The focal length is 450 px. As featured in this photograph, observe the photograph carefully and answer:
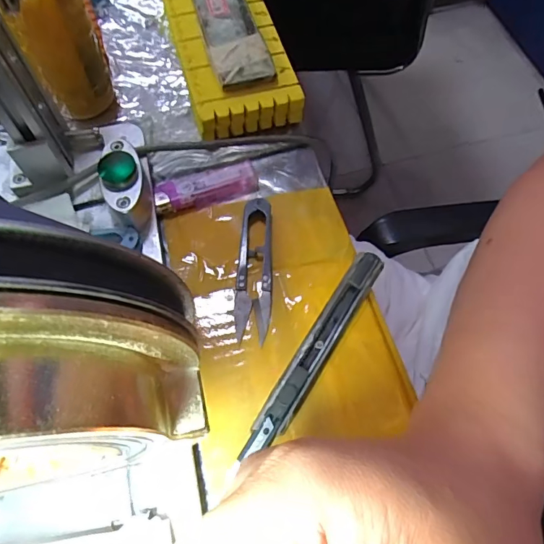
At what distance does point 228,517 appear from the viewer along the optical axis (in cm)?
12.0

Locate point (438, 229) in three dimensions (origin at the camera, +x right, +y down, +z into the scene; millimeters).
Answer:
(167, -43, 461)

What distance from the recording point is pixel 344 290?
0.933 ft

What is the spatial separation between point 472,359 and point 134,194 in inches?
8.19

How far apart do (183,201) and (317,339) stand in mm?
137

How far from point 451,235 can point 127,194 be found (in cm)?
32.9

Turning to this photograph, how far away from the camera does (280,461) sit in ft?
0.43

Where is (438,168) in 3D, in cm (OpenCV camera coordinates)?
(48.5, -30.0, 134.0)

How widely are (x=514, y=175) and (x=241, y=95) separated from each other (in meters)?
1.24

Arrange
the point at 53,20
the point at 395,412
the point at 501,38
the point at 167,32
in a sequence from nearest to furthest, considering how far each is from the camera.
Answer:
the point at 395,412 < the point at 53,20 < the point at 167,32 < the point at 501,38

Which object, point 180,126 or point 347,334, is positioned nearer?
point 347,334

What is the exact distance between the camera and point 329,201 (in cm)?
33.5

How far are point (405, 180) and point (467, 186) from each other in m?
0.18

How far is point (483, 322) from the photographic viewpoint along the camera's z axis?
0.22m

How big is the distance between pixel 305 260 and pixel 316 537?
20.4cm

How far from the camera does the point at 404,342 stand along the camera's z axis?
38.8 centimetres

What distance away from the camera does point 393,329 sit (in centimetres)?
39.2

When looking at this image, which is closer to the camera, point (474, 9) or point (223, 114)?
point (223, 114)

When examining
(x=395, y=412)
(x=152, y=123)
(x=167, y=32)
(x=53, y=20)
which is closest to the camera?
(x=395, y=412)

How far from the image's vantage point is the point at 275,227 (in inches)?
12.48

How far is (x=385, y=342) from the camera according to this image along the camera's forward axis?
0.28m

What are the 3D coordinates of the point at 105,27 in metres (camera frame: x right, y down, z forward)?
(-0.153, -0.224, 0.414)

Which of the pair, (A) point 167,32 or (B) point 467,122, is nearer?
(A) point 167,32
